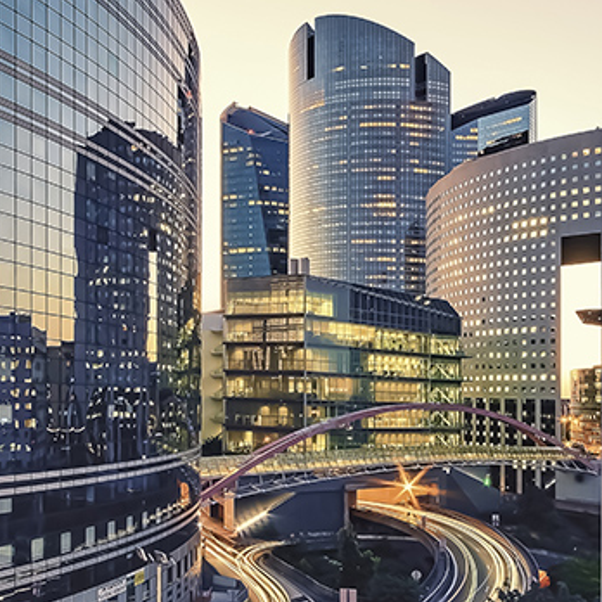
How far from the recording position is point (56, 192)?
65.0 metres

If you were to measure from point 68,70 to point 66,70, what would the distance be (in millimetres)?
199

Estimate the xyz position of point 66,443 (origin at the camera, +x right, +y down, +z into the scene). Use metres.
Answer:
(-13.88, 8.30, 63.89)

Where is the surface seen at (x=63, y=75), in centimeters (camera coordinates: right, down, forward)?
(-1494, -1419, 6514)

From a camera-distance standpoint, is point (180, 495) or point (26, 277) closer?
point (26, 277)

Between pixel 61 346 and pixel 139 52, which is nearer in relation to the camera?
pixel 61 346

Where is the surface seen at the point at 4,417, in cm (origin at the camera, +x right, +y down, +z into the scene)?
(-1616, 623, 5870)

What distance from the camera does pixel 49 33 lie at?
63.6 meters

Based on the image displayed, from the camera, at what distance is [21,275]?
61.1 metres

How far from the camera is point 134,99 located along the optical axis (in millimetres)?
75600

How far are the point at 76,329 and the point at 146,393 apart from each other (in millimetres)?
10347

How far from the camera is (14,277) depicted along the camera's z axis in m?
60.4

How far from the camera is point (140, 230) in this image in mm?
75884

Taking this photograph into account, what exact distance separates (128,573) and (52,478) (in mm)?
11440

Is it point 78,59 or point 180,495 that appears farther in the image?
point 180,495

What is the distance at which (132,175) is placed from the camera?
75087 mm

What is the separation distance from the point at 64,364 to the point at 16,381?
195 inches

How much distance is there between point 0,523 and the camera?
58.1 meters

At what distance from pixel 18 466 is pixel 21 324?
7.85 metres

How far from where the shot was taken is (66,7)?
65.3m

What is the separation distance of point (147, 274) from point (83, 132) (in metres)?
12.9
